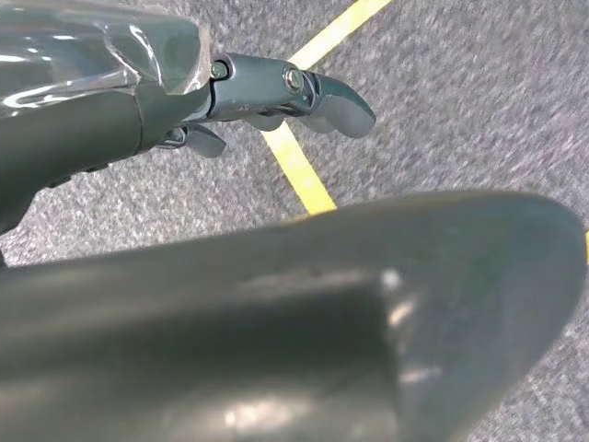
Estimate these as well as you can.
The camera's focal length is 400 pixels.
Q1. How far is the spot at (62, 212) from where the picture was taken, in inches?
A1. Roughly 27 in.

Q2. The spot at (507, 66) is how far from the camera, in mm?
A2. Roughly 554 mm.

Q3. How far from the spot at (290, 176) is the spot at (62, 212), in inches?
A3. Roughly 16 in.

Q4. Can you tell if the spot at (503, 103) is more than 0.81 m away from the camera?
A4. No.

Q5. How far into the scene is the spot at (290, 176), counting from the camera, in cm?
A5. Roughly 62 cm.

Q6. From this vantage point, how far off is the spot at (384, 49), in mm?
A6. Roughly 572 mm.

